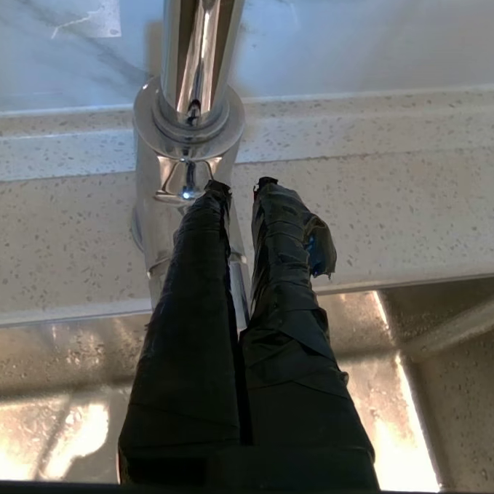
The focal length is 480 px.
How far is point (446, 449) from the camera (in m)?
0.41
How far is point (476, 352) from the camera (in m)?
0.37
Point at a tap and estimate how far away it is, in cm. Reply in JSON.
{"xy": [186, 105], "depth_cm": 16.5}
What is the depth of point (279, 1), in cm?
22.3
